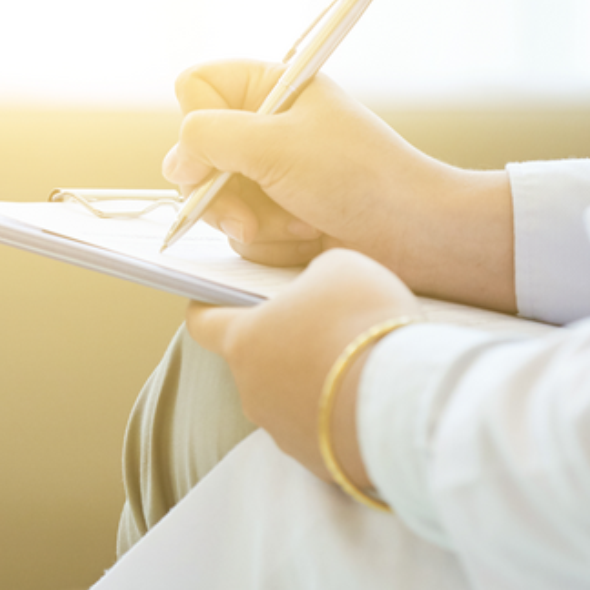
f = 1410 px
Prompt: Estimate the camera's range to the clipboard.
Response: Roughly 54.6 cm.

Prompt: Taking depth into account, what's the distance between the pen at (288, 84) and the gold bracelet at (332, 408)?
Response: They're about 18.5 cm apart.

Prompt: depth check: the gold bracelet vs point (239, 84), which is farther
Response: Point (239, 84) is deeper.

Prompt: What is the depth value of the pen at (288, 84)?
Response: It's 61.7 cm away.

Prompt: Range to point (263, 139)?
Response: I'd say 60.5 cm.

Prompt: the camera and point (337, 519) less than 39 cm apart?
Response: no

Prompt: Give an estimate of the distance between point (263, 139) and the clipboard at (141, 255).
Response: About 9.6 cm.

